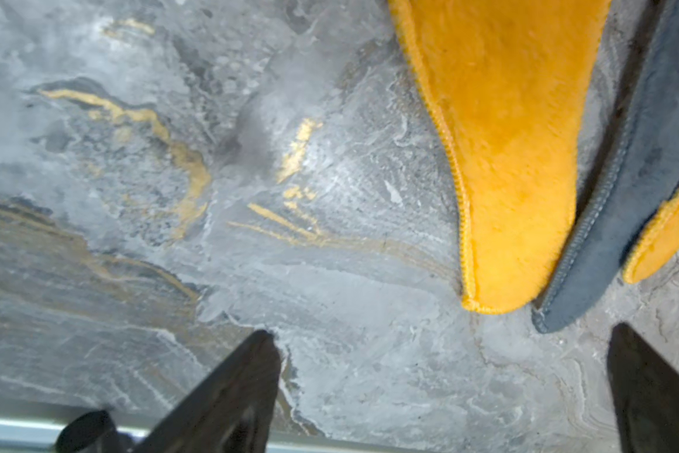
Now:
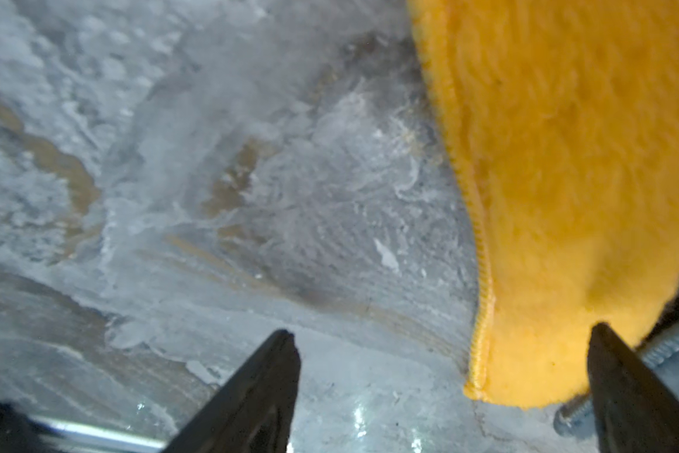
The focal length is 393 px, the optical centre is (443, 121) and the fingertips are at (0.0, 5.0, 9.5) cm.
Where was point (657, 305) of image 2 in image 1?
[568, 185]
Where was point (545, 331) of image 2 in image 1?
[506, 226]
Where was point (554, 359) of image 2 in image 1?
[518, 254]
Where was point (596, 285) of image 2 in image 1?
[527, 176]
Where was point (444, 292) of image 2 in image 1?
[434, 218]
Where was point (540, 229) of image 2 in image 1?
[484, 140]
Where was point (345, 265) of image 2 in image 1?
[367, 207]
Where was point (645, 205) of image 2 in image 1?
[537, 110]
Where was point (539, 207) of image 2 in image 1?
[481, 124]
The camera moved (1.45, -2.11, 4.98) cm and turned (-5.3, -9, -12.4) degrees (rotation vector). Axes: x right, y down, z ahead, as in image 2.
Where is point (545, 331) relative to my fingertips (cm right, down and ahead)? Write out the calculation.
Same point in image 1: (506, 226)
Lens distortion: small
Without the rotation = (506, 226) rotated by (5.3, 9, 12.4) degrees = (548, 209)
Shift in y = 209 - 331 = -122 px
Pixels from centre = 209 - 121 = 88 px
Depth = (focal length * move down - pixels from centre * move ahead) / shift = (393 * (-2.11) - 88 * 4.98) / (-122) = (-829.23 - 438.24) / (-122) = -1267.47 / (-122) = 10.4 cm
Right of the camera: about 2.7 cm
Down from the camera: about 5.2 cm
Offset = (right, down, depth) - fingertips = (2.7, 5.2, 10.4) - (0.0, 5.0, 9.5) = (2.7, 0.2, 0.9) cm
If I closed now, would that point be between the fingertips? maybe
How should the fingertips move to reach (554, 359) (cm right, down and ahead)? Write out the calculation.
Same point in image 1: (518, 254)
Lens distortion: small
Without the rotation = (518, 254) rotated by (5.3, 9, 12.4) degrees = (554, 239)
Shift in y = 239 - 359 = -120 px
Pixels from centre = 239 - 121 = 118 px
Depth = (focal length * move down - pixels from centre * move ahead) / shift = (393 * (-2.11) - 118 * 4.98) / (-120) = (-829.23 - 587.64) / (-120) = -1416.87 / (-120) = 11.8 cm
Right of the camera: about 3.3 cm
Down from the camera: about 6.7 cm
Offset = (right, down, depth) - fingertips = (3.3, 6.7, 11.8) - (0.0, 5.0, 9.5) = (3.3, 1.7, 2.3) cm
If I closed now, would that point be between the fingertips? no
